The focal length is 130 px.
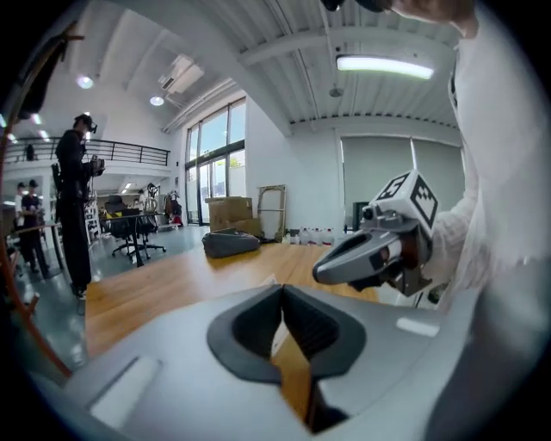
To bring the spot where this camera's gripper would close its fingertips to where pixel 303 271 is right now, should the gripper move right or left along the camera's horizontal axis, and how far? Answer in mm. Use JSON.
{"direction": "right", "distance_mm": 97}

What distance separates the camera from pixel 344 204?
8.490ft

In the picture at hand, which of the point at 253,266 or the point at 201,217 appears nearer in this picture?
the point at 253,266

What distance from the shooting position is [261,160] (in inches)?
121.45

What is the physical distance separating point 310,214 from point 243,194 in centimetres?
208.3

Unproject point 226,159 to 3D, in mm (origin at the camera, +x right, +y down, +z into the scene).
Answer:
(-1659, -1948, 3799)

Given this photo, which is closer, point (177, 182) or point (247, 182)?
point (247, 182)

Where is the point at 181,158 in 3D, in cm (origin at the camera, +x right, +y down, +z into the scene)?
(-411.3, -263.5, 443.3)

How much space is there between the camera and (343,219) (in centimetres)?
258.3

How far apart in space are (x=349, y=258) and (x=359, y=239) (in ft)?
0.208

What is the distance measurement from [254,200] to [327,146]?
2.154 metres

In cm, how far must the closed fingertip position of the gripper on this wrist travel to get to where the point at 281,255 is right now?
62.0

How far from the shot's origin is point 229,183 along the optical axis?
3.906 metres

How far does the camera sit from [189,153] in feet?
14.846

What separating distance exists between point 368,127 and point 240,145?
3.370 m

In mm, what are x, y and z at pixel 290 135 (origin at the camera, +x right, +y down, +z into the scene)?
(286, -1991, 2732)

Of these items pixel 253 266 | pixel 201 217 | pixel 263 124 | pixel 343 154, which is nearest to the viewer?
pixel 253 266

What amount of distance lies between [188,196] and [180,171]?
1135 millimetres

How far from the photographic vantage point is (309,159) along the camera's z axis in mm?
2677

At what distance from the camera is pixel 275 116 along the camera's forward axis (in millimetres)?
2016

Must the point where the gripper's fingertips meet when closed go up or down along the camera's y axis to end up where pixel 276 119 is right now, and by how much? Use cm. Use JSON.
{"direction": "up", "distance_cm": 197.6}

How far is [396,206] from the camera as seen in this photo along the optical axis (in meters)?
0.131

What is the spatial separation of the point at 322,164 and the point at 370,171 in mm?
1059

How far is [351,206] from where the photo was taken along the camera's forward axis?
8.405 ft

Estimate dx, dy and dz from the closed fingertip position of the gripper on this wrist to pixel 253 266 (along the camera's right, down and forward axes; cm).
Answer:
(-12.4, 16.4, 47.1)

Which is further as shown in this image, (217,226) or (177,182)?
(177,182)

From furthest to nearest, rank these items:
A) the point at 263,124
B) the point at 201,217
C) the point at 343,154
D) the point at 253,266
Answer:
the point at 201,217 → the point at 263,124 → the point at 343,154 → the point at 253,266
